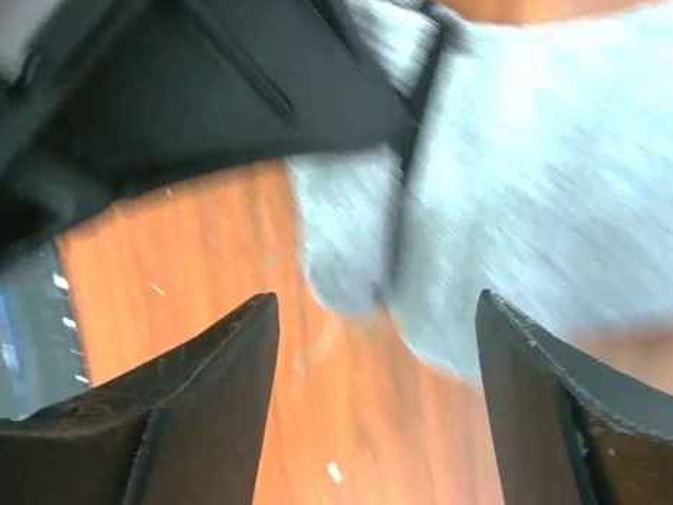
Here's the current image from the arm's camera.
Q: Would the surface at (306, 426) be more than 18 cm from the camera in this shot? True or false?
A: true
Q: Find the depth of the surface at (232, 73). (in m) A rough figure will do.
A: around 0.12 m
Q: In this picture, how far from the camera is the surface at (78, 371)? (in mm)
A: around 325 mm
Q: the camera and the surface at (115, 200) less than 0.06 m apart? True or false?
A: false
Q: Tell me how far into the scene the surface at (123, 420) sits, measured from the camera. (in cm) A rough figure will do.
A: around 7 cm
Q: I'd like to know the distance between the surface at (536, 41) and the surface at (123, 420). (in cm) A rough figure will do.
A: around 13 cm
